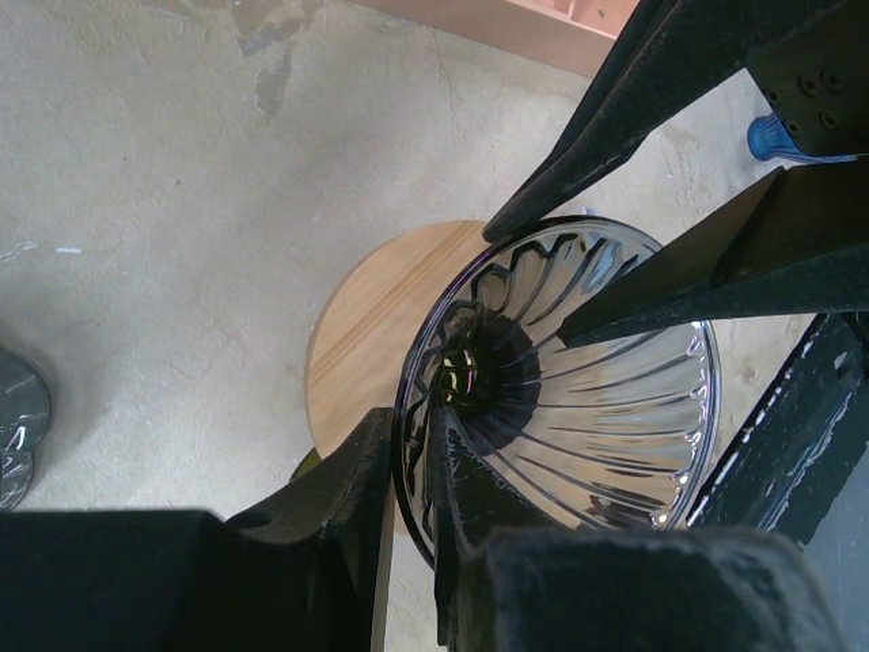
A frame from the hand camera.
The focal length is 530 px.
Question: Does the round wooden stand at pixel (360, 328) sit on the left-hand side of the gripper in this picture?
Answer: yep

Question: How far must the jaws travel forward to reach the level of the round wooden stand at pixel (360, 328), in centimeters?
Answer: ~4.0 centimeters

